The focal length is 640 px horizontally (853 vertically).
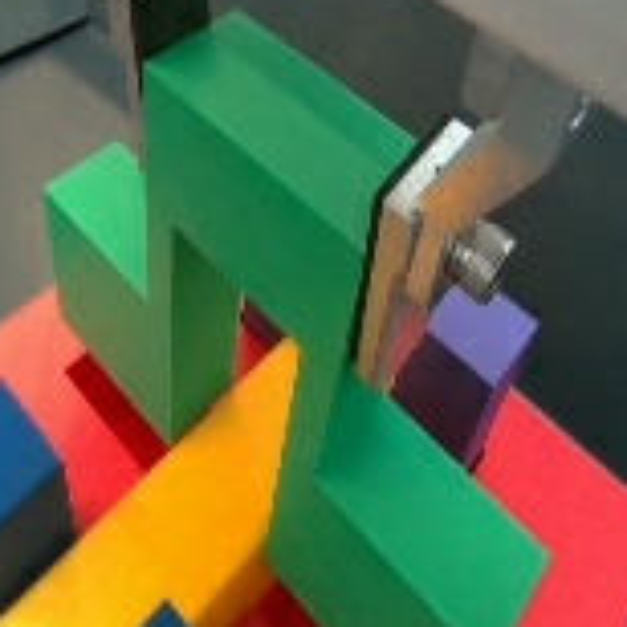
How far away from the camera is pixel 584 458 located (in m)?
0.263

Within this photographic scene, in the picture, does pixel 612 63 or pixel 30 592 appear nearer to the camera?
pixel 612 63

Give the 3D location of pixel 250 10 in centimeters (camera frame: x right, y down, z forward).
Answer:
(-4.1, -14.2, 40.6)

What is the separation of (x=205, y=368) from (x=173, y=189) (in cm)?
6.2

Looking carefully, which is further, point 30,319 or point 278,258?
point 30,319

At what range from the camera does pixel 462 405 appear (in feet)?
0.693

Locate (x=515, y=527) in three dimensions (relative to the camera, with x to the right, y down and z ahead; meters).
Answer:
(0.046, 0.037, 0.151)

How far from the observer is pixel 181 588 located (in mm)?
173

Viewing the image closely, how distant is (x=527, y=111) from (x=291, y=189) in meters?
0.042

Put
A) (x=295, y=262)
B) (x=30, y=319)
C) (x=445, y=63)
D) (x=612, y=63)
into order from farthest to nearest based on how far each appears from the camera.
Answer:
(x=445, y=63) > (x=30, y=319) > (x=295, y=262) > (x=612, y=63)

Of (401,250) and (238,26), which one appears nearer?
(401,250)

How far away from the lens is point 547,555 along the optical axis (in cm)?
14.9

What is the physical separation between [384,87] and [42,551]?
0.267 m

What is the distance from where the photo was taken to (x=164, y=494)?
0.616 ft

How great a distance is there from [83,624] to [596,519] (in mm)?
188

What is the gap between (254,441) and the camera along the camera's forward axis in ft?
0.672

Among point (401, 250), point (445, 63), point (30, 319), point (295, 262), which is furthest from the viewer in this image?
point (445, 63)

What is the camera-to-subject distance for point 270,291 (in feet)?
0.434

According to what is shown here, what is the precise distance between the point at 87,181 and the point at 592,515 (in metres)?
0.203

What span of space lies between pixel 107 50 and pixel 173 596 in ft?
1.246

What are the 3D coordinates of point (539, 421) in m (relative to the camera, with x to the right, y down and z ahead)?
(0.091, 0.033, 0.269)

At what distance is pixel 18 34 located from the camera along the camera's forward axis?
0.445 m

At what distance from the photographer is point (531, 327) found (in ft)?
0.708
